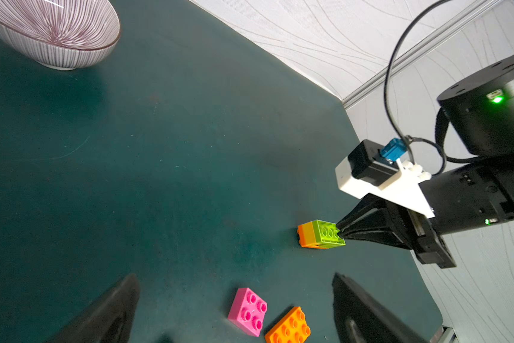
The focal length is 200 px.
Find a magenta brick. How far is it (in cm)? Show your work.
Pixel: (249, 307)
Edge pixels: (232, 305), (263, 317)
Apparent size = sqrt((263 - 232)**2 + (317 - 305)**2) = 33 px
Real size ~ 3.6 cm
Distance from the camera = focal length * real size / apparent size = 200 * 3.6 / 33 = 21.8 cm
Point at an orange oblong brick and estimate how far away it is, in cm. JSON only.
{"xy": [289, 334], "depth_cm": 23.0}
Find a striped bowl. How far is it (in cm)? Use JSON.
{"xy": [66, 34], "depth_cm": 22.5}
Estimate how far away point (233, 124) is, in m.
0.34
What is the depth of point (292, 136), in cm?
44.2
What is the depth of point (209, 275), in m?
0.22
